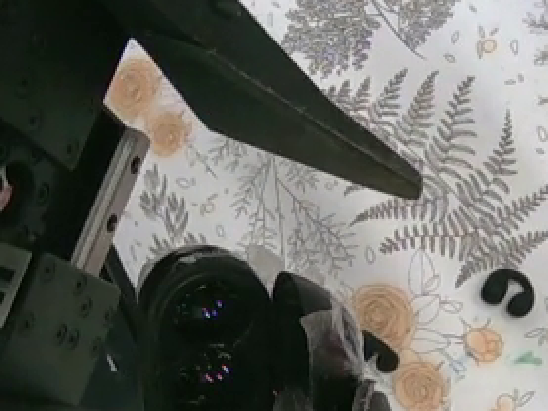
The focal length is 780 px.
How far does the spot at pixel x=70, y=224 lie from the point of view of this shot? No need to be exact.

Around 9 inches

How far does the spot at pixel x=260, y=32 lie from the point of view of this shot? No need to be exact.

Around 8 inches

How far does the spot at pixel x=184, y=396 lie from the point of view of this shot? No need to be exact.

Around 6 inches

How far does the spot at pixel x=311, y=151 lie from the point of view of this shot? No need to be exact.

Around 9 inches

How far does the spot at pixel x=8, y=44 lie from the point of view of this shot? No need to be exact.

Around 7 inches

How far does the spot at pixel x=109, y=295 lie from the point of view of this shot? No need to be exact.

Around 10 inches

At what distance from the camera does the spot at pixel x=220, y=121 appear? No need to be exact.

Around 9 inches

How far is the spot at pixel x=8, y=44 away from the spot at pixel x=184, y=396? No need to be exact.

Around 3 inches

